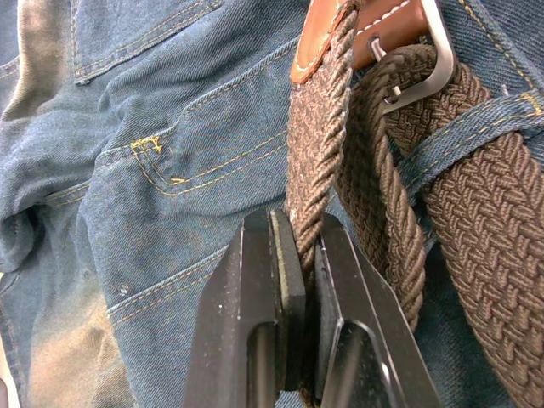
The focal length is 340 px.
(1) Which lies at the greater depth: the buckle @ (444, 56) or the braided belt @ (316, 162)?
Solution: Of the buckle @ (444, 56) and the braided belt @ (316, 162), the one with the larger depth is the buckle.
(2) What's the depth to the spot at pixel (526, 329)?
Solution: The camera is separated from the spot at pixel (526, 329) by 7.7 centimetres.
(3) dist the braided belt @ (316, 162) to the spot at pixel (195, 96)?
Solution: The actual distance between the braided belt @ (316, 162) and the spot at pixel (195, 96) is close to 11.8 centimetres.
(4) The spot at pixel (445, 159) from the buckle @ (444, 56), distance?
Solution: A straight line from the spot at pixel (445, 159) to the buckle @ (444, 56) would be 3.0 centimetres long.
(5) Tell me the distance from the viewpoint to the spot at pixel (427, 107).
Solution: The distance from the camera to the spot at pixel (427, 107) is 10.0 centimetres.
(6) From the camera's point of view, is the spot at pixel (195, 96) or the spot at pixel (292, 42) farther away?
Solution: For the spot at pixel (292, 42) versus the spot at pixel (195, 96), the deeper object is the spot at pixel (195, 96).
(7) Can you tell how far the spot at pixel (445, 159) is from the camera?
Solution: The camera is separated from the spot at pixel (445, 159) by 9.5 centimetres.
